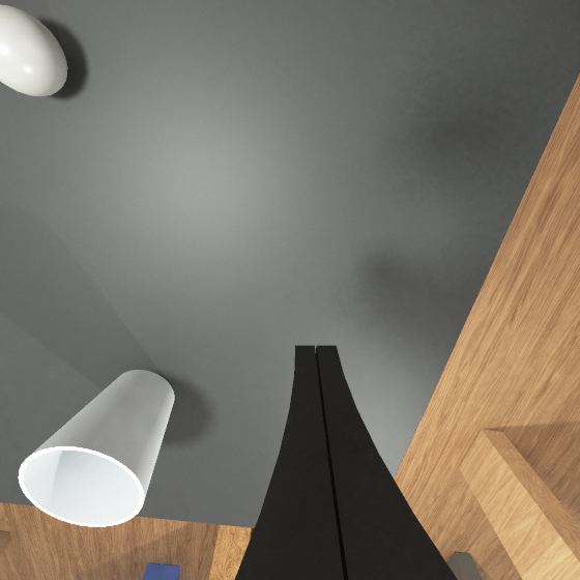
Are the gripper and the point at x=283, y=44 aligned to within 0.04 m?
no
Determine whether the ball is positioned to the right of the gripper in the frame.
no
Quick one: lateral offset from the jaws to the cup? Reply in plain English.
0.132 m to the left to line up with the cup.
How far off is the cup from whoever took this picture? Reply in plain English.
I'd estimate 0.198 m.
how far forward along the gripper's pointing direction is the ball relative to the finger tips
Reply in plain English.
About 0.127 m along the axis.
